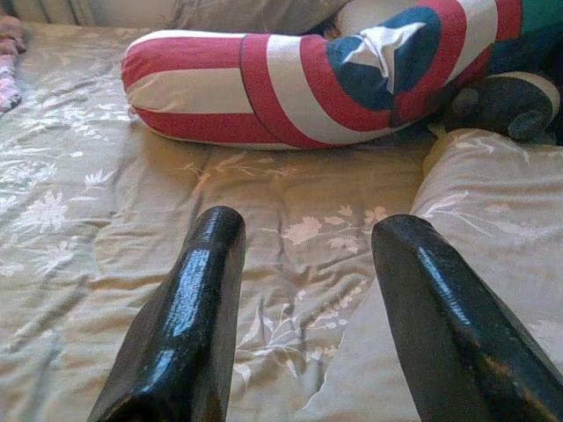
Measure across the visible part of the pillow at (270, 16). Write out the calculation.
Actual size ≈ 49.0 cm
Edges: (173, 16), (329, 16)
Size in the image = 329 - 173 = 156 px
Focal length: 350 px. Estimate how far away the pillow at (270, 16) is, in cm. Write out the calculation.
Depth = focal length * actual size / size in the image = 350 * 49.0 / 156 = 109.9 cm
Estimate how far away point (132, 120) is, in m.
0.77
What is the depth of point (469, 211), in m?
0.48
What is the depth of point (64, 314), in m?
0.43
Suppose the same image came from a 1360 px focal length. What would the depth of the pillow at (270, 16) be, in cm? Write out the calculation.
Depth = focal length * actual size / size in the image = 1360 * 49.0 / 156 = 427.2 cm
